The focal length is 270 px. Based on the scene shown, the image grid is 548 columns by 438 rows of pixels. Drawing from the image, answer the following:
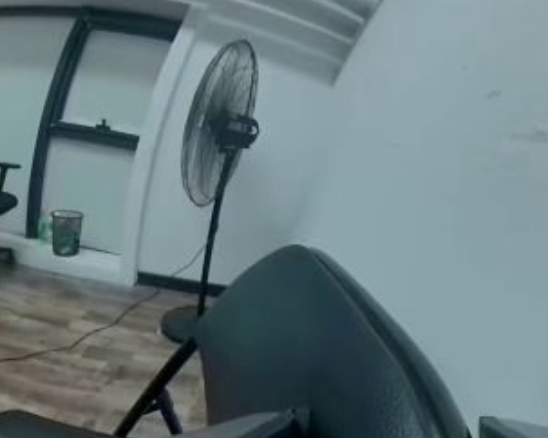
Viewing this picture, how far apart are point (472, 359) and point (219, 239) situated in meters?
1.781

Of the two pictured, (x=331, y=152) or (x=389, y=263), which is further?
(x=331, y=152)

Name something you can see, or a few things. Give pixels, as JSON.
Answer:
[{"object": "backrest", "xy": [348, 426]}]

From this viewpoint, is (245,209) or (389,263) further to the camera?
(245,209)

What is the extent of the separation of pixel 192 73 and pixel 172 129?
368 mm

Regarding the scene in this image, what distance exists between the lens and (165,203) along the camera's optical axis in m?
1.873

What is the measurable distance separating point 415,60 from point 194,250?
1.658 metres

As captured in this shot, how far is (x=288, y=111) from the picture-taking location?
1842mm

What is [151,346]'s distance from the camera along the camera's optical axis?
1.276 metres

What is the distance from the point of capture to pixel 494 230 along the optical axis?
25.1cm

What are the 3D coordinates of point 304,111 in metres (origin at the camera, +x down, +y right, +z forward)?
(-0.708, 0.170, 1.839)

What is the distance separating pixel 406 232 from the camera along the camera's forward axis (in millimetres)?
449

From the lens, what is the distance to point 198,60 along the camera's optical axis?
1.802 m

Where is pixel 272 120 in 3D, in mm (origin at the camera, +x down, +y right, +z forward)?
(-630, -31, 1843)

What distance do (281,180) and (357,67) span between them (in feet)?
2.678

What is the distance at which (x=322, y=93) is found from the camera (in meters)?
1.837

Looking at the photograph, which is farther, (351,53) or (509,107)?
(351,53)

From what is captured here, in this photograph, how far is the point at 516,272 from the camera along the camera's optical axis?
0.202 metres
